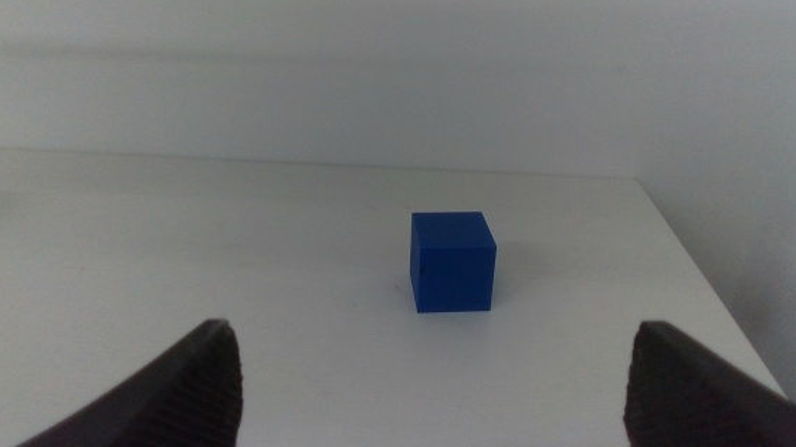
* **range to the blue cube from gripper tips:** 29.7 cm
